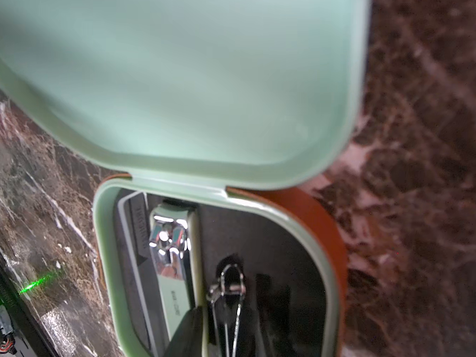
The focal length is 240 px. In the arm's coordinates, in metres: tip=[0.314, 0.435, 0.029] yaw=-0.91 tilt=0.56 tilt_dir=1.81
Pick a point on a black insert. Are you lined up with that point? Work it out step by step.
Black insert: pixel (256, 232)
Going straight down, the gripper lands at: (227, 321)
Error right in the picture ~ 0.011 m
Error up in the picture ~ 0.038 m
Picture right, in the arm's axes = (cos(yaw), sin(yaw)) = (cos(-0.91), sin(-0.91)) = (0.614, -0.790)
Picture up, in the arm's axes = (-sin(yaw), cos(yaw)) = (0.790, 0.614)
Move = error right * picture right + error up * picture up = 0.011 * (0.614, -0.790) + 0.038 * (0.790, 0.614) = (0.037, 0.015) m
New position = tip + move = (0.314, 0.435) + (0.037, 0.015) = (0.351, 0.450) m
Length of the move = sqrt(0.037**2 + 0.015**2) = 0.040 m
Lined up (within 0.02 m)? 0.040 >= 0.02, so no
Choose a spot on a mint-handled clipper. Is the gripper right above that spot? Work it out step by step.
Mint-handled clipper: pixel (173, 272)
Going straight down, the gripper lands at: (227, 321)
Error right in the picture ~ -0.018 m
Error up in the picture ~ 0.021 m
Picture right, in the arm's axes = (cos(yaw), sin(yaw)) = (cos(-0.91), sin(-0.91)) = (0.614, -0.790)
Picture up, in the arm's axes = (-sin(yaw), cos(yaw)) = (0.790, 0.614)
Move = error right * picture right + error up * picture up = -0.018 * (0.614, -0.790) + 0.021 * (0.790, 0.614) = (0.006, 0.027) m
New position = tip + move = (0.314, 0.435) + (0.006, 0.027) = (0.320, 0.462) m
Length of the move = sqrt(0.006**2 + 0.027**2) = 0.028 m
Lined up (within 0.02 m)? 0.028 >= 0.02, so no
